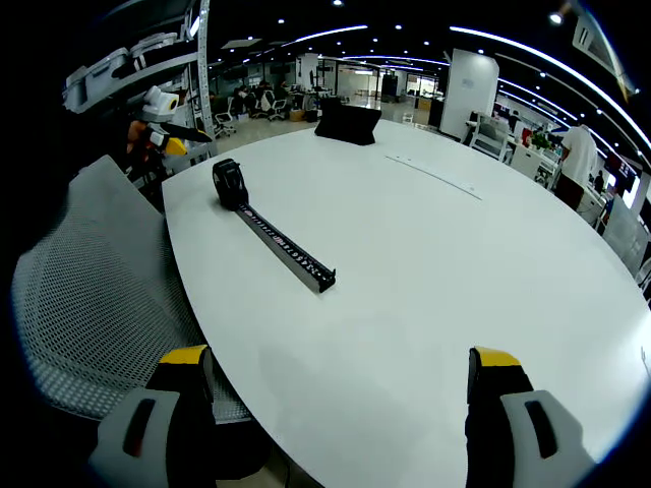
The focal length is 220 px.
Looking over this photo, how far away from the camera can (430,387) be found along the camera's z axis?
0.164 m

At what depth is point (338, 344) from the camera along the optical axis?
0.665ft

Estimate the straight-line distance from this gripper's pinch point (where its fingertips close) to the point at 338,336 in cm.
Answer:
8.8

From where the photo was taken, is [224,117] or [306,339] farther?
[224,117]

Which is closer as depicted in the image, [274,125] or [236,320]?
[236,320]

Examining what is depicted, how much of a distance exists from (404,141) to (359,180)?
1.484 ft

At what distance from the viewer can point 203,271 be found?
0.263 metres

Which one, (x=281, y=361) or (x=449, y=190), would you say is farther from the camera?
(x=449, y=190)

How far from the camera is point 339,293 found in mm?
248

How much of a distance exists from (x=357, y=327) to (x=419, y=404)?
10.6 centimetres

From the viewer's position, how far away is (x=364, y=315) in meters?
0.227

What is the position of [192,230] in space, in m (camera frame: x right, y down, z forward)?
(-0.255, -0.035, 0.329)

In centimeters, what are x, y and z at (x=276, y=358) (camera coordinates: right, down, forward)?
(-5.7, 10.7, 18.8)

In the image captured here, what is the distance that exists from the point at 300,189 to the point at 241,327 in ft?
0.986

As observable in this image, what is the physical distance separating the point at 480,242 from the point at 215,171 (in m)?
0.502

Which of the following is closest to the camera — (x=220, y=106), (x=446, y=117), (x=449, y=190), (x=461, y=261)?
(x=461, y=261)

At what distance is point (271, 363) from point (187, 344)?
0.110 m

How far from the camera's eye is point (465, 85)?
3.071 m

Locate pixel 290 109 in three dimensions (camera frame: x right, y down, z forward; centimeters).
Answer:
(-97.5, -315.7, 405.2)

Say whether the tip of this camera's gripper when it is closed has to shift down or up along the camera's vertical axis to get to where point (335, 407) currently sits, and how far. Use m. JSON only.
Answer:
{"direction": "down", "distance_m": 0.079}

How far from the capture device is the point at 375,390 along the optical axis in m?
0.167

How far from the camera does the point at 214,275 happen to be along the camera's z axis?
26.0 centimetres

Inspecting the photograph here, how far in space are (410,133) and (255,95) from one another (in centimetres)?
503.4

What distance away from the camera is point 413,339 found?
0.205m

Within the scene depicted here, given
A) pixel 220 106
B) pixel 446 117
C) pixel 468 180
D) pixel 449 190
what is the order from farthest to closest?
pixel 446 117, pixel 220 106, pixel 468 180, pixel 449 190

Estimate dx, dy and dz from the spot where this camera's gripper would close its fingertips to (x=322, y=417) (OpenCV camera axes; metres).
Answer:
(-0.014, 0.086, 0.022)

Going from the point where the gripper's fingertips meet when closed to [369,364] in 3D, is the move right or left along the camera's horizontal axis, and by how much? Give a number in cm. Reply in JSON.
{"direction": "right", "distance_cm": 3.1}
